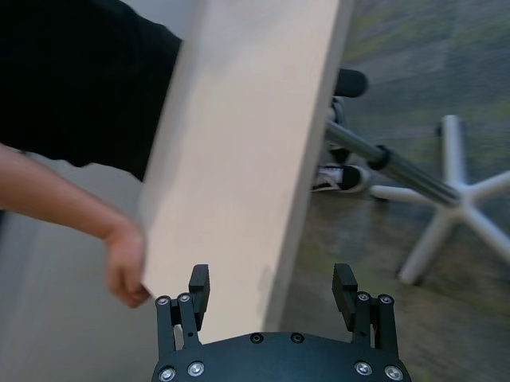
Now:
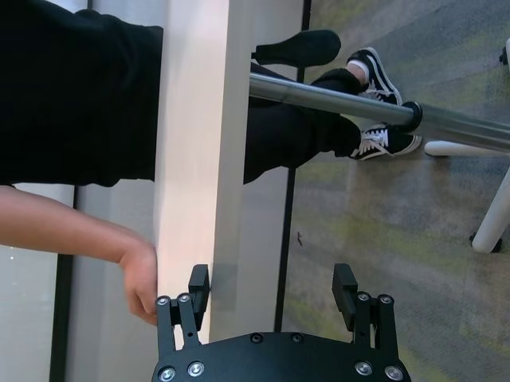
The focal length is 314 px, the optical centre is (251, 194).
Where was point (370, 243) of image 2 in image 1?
[309, 269]
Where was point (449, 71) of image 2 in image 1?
[397, 131]
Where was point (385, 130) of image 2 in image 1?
[340, 168]
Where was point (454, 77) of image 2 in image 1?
[400, 137]
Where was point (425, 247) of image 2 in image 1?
[358, 277]
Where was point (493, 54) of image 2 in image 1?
[431, 126]
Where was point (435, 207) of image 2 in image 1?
[371, 242]
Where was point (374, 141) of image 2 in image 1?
[329, 176]
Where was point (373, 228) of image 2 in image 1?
[314, 254]
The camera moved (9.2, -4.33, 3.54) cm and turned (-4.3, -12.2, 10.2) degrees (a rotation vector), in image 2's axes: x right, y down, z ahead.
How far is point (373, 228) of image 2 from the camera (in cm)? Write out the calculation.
In image 1: (314, 254)
Lens distortion: small
Corrected for the turn = (314, 254) rotated by (4.3, 12.2, -10.2) degrees = (395, 214)
Shift in x = 395 - 373 = 22 px
Pixels from centre = 395 - 251 = 144 px
Depth = (focal length * move right - pixels from centre * move ahead) / shift = (314 * 9.2 - 144 * 3.54) / 22 = (2888.8 - 509.76) / 22 = 2379.04 / 22 = 108.1 cm
